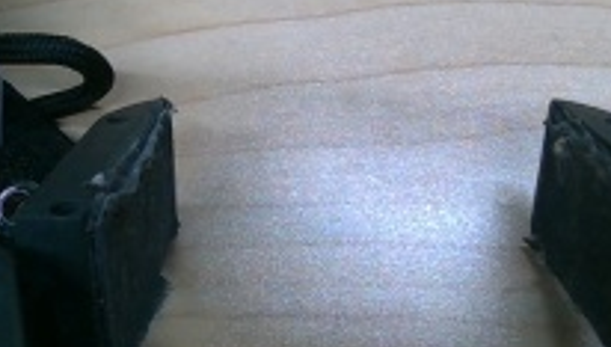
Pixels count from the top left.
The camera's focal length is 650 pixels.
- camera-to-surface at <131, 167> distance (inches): 3.1
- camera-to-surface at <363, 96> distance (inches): 4.7
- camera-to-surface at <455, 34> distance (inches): 5.0
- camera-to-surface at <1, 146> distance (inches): 4.4
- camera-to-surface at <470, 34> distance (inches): 5.0
